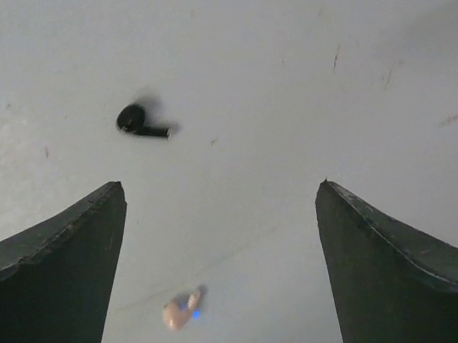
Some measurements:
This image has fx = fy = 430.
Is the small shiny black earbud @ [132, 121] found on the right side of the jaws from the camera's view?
No

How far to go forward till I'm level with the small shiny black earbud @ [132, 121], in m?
0.083

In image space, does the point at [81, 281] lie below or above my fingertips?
Below

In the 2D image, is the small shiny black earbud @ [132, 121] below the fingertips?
No

